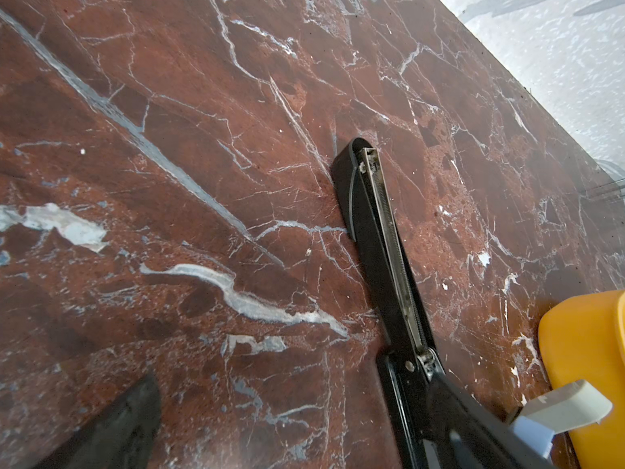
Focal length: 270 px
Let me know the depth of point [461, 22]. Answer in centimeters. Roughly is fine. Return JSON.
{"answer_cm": 48}
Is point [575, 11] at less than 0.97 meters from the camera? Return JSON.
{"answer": true}
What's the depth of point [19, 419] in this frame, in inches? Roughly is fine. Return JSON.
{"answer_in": 4}
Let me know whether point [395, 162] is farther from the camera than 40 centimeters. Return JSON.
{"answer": false}
